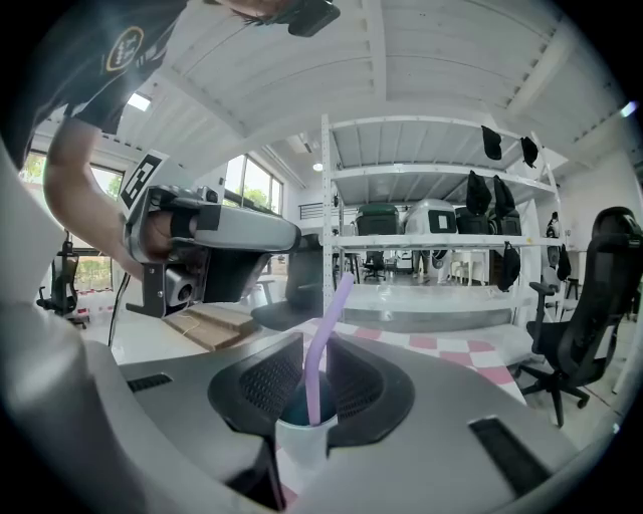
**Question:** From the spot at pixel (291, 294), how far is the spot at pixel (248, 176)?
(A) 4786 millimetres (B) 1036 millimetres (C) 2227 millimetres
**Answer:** (A) 4786 millimetres

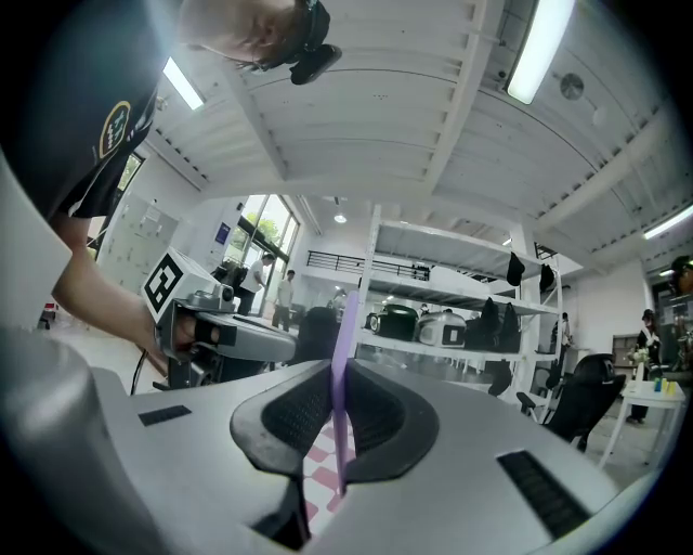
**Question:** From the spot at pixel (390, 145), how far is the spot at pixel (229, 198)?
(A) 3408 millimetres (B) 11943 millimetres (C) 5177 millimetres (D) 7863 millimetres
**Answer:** (A) 3408 millimetres

